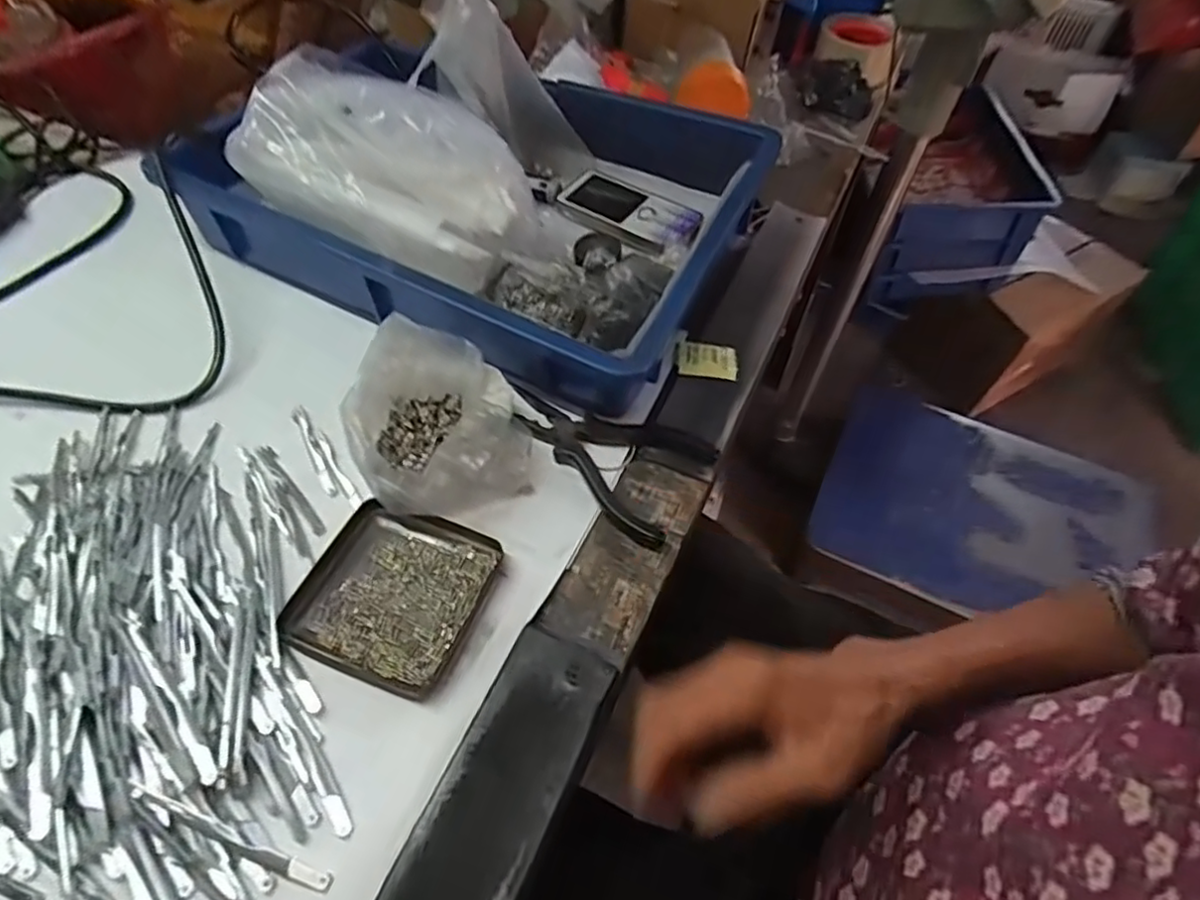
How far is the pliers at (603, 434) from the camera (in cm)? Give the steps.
Edge pixels: (513, 384), (658, 550)
Real span parallel to the image plane ≈ 14.6 cm
Span in pixels = √((658 − 513)² + (550 − 384)²) = 220 px
Focal length ≈ 660 px
Distance = focal length × real span ÷ span in pixels = 660 × 14.6 ÷ 220 = 43.8 cm
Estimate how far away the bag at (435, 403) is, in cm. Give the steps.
Edge pixels: (398, 314), (399, 514)
Real span parallel to the image plane ≈ 12.7 cm
Span in pixels = √((399 − 398)² + (514 − 314)²) = 200 px
Distance = focal length × real span ÷ span in pixels = 660 × 12.7 ÷ 200 = 41.9 cm
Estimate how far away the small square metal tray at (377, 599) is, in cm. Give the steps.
Edge pixels: (438, 518), (361, 680)
Real span parallel to the image plane ≈ 10.2 cm
Span in pixels = √((438 − 361)² + (680 − 518)²) = 179 px
Distance = focal length × real span ÷ span in pixels = 660 × 10.2 ÷ 179 = 37.6 cm
